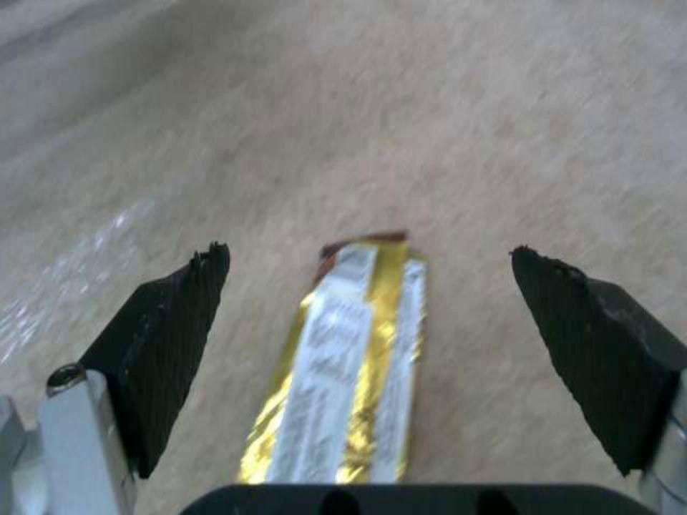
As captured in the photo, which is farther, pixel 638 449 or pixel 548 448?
pixel 548 448

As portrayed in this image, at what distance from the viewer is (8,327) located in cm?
24.1

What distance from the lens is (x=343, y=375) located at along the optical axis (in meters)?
0.169

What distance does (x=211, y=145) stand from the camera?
0.310 meters

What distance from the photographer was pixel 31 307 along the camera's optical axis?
24.7 centimetres

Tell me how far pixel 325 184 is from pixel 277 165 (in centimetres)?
4.6

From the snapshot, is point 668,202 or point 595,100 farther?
point 595,100

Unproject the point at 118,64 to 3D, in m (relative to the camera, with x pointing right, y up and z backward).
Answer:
(-0.257, 0.166, -0.394)

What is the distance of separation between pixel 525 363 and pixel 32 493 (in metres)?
0.204

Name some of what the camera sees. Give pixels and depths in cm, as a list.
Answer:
- wrapper (343, 365): 17.1 cm

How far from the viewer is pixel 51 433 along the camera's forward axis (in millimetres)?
60

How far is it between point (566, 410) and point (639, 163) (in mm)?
165

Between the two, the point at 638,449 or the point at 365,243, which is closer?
the point at 638,449

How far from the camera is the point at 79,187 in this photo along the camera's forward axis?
304 millimetres

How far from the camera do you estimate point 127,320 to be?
0.081 meters

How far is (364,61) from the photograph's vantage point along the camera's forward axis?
34.7 centimetres

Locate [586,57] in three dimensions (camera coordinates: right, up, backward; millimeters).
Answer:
(220, 137, -315)

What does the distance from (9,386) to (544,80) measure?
435mm
